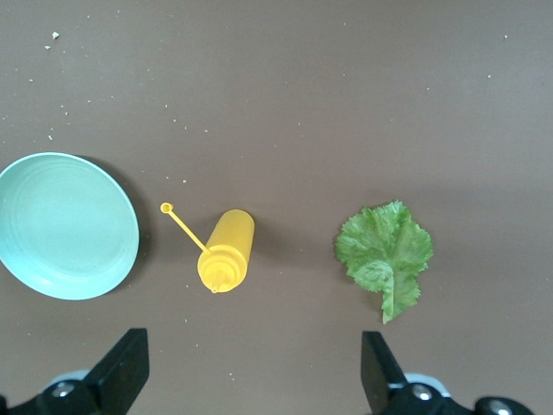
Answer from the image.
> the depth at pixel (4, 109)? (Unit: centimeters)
46.2 centimeters
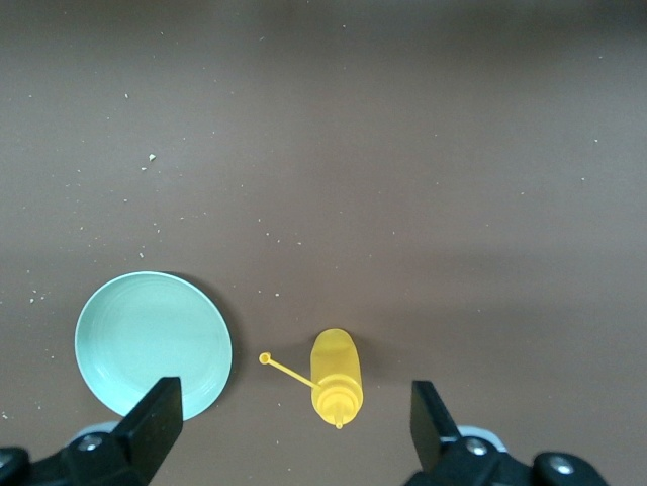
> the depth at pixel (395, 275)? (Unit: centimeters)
48.7 centimeters
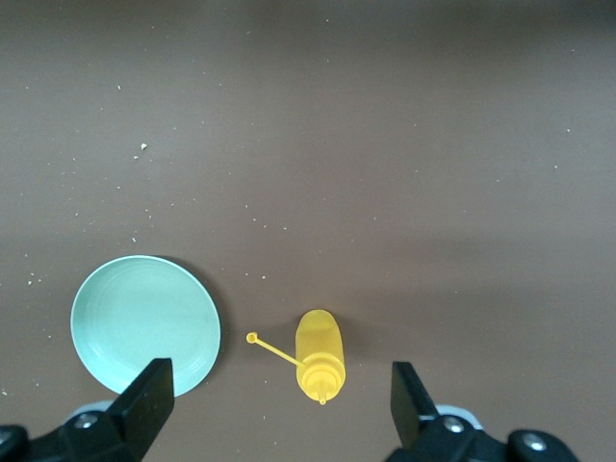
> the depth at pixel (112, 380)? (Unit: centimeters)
50.2 centimeters
